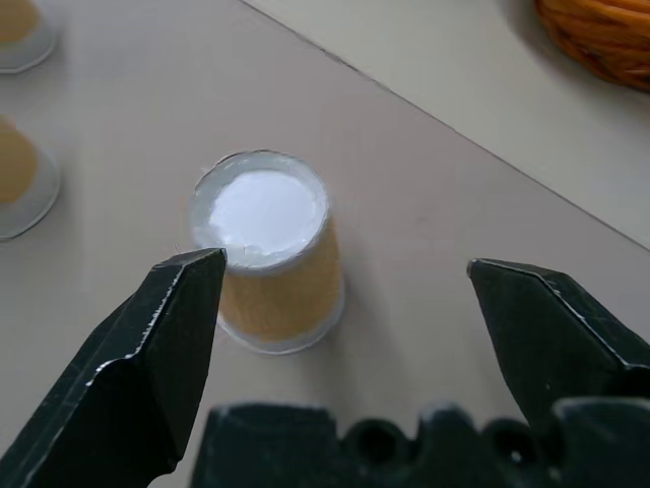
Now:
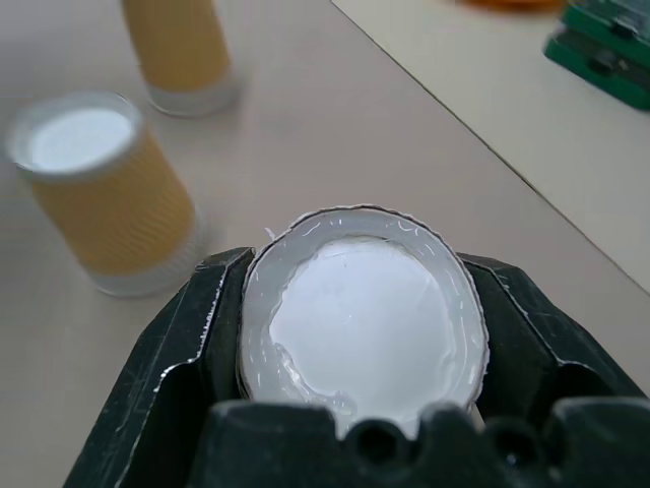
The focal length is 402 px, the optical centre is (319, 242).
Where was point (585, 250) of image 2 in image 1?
[408, 111]
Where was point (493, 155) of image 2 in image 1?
[327, 54]
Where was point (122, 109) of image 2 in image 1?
out of view
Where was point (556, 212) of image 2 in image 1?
[383, 89]
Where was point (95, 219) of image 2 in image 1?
out of view
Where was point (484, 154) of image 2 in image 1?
[320, 55]
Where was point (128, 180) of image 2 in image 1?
out of view
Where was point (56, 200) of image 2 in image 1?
out of view
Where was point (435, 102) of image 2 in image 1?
[272, 21]
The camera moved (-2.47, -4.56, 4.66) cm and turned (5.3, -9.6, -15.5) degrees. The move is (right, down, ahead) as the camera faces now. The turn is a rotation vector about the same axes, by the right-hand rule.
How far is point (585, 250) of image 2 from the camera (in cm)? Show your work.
In image 1: (408, 111)
Lens distortion: small
Corrected for the turn = (408, 111) rotated by (-5.3, 9.6, 15.5) degrees = (507, 183)
Shift in x = 507 − 585 = -78 px
Pixels from centre = 507 − 319 = 188 px
Depth = (focal length × move right − pixels from centre × move ahead) ÷ shift = (402 × (-2.47) − 188 × 4.66) ÷ (-78) = (-992.94 − 876.08) ÷ (-78) = -1869.02 ÷ (-78) = 24.0 cm
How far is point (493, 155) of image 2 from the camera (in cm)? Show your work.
In image 1: (327, 54)
Lens distortion: small
Corrected for the turn = (327, 54) rotated by (-5.3, 9.6, 15.5) degrees = (438, 111)
Shift in x = 438 − 493 = -55 px
Pixels from centre = 438 − 319 = 119 px
Depth = (focal length × move right − pixels from centre × move ahead) ÷ shift = (402 × (-2.47) − 119 × 4.66) ÷ (-55) = (-992.94 − 554.54) ÷ (-55) = -1547.48 ÷ (-55) = 28.1 cm
